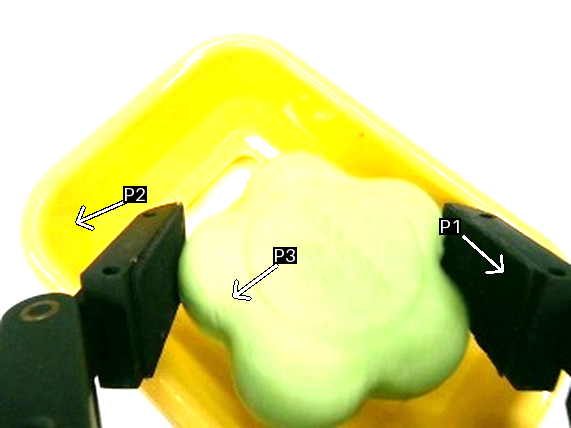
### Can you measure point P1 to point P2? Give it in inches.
4.2in

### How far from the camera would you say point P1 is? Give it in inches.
2.8in

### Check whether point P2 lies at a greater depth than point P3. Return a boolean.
true

